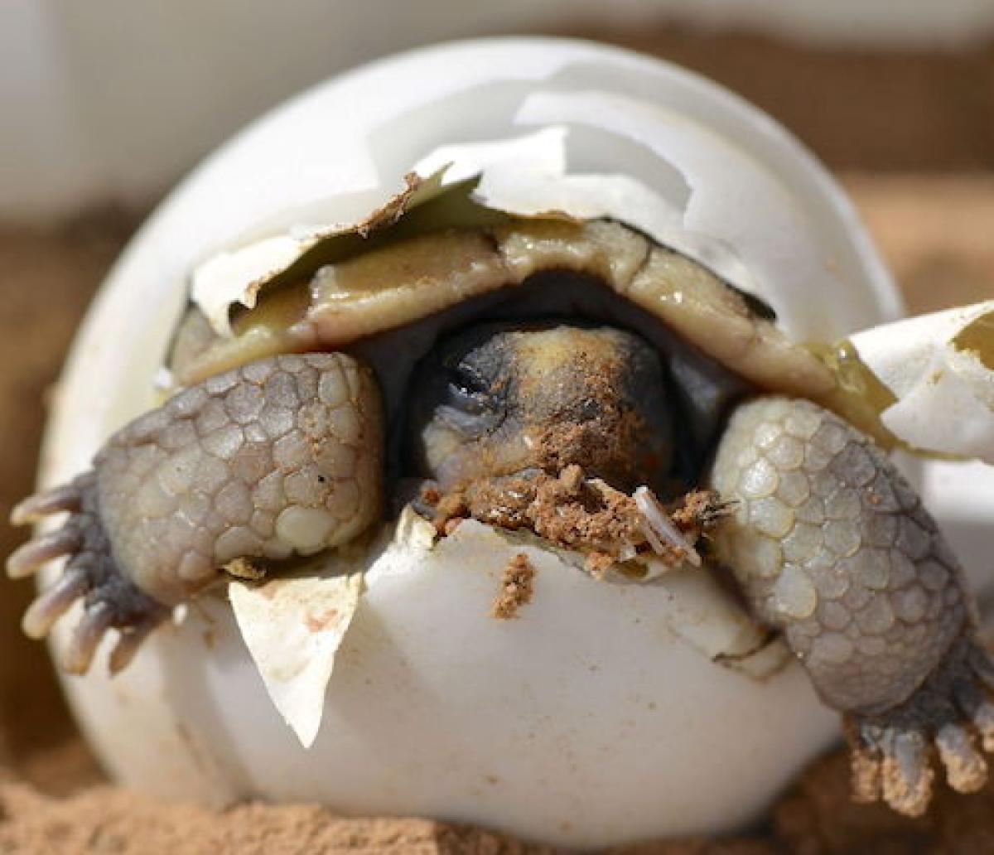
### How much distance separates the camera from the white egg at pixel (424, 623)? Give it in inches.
3.9 inches.

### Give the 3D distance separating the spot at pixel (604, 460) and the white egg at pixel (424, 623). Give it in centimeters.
1.1 centimeters.

